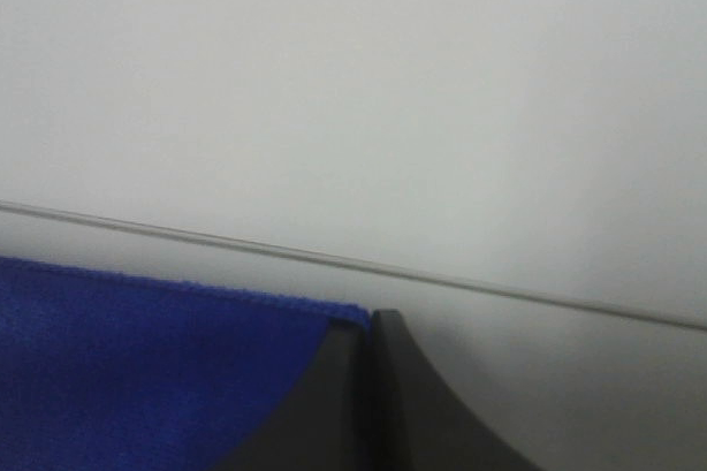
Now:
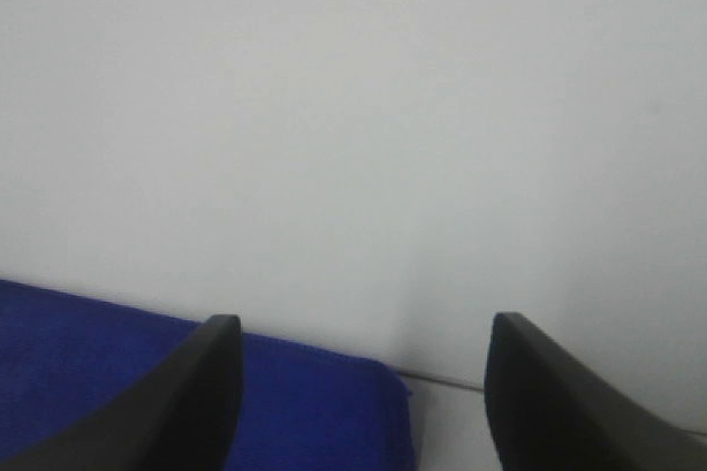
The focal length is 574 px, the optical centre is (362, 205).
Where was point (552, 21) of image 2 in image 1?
out of view
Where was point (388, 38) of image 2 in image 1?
out of view
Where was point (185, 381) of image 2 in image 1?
on the gripper
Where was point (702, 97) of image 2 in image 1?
out of view
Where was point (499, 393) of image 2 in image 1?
on the gripper
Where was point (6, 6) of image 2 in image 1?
out of view
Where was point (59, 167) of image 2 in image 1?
out of view
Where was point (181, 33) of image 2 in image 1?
out of view
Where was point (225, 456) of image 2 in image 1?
on the gripper
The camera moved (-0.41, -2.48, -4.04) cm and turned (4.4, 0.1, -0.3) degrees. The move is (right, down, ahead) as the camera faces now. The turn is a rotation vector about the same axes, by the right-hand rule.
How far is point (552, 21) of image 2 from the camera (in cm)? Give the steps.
Same point in image 1: out of view, so can't triangulate
Depth ≈ 26.0 cm
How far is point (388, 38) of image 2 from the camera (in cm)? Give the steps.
Same point in image 1: out of view, so can't triangulate
Depth ≈ 26.9 cm
